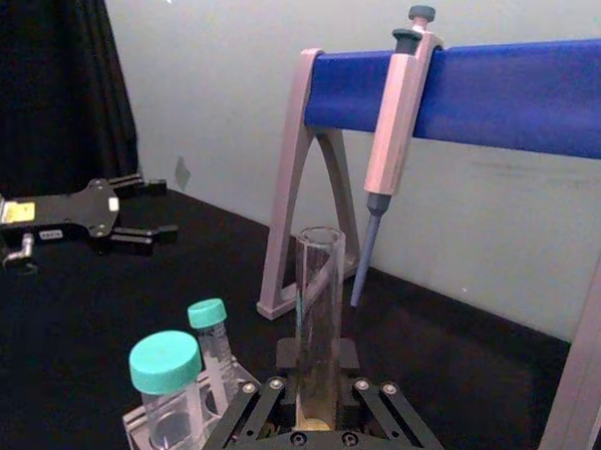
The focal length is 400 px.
point (446,200) camera depth (millimeters)	435
farther one between point (159,121) and point (563,228)	point (159,121)
farther target (point (242,245), point (197,67))	point (197,67)
camera-to-point (310,190) distance (millimeters)	588
